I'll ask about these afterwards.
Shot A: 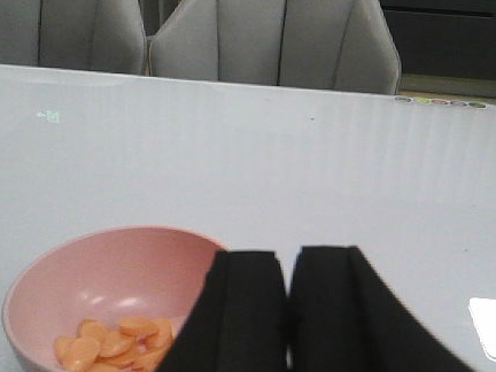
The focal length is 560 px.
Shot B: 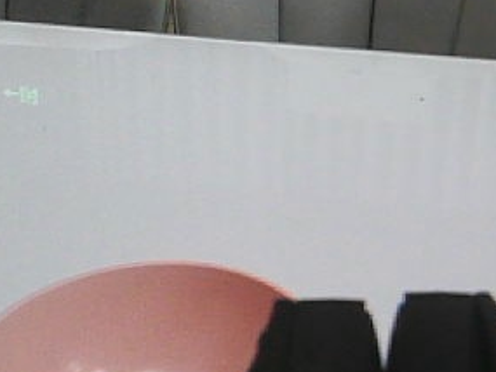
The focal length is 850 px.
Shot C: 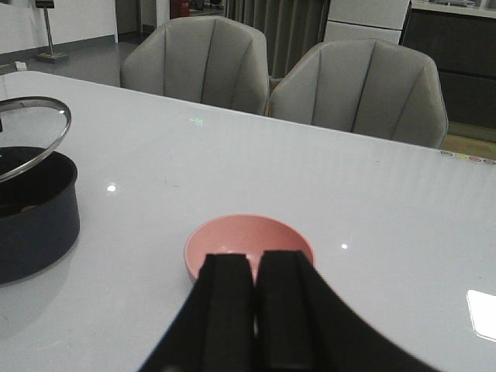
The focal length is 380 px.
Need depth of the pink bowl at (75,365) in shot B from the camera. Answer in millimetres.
approx. 388 mm
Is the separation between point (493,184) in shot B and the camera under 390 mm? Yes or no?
no
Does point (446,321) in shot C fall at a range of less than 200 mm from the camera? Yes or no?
no
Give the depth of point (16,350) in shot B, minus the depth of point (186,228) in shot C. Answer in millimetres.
-149 mm
